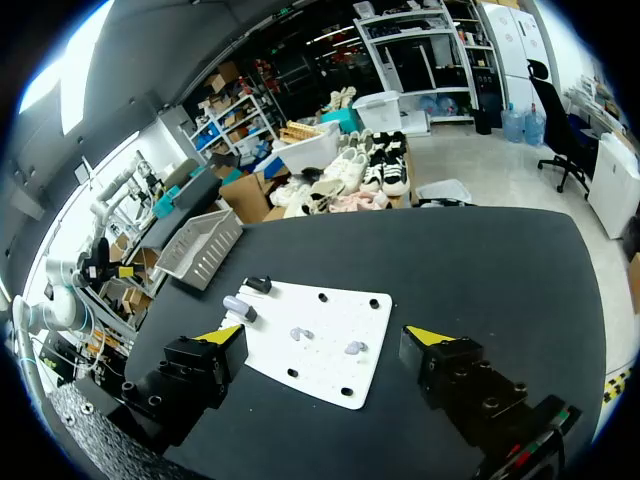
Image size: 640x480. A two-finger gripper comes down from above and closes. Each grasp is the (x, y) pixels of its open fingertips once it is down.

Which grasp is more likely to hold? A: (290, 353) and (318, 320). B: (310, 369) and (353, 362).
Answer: A

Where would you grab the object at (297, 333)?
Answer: [[295, 356], [313, 318]]

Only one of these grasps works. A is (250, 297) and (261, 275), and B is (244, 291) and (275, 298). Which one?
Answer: A

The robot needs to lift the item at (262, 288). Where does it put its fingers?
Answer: [[252, 296], [261, 276]]

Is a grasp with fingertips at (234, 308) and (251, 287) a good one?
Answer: No

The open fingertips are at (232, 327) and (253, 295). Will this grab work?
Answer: Yes

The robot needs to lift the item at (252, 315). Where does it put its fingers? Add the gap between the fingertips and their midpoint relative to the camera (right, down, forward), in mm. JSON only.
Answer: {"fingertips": [[238, 323], [249, 300]], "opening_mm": 46, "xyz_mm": [-141, 106, 339]}

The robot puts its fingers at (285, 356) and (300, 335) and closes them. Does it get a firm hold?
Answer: No

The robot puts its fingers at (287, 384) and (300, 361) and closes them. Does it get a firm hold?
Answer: Yes

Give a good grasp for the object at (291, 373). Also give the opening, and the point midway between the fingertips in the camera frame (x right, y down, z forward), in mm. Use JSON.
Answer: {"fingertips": [[290, 383], [299, 363]], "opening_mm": 32, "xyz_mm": [-40, 165, 247]}

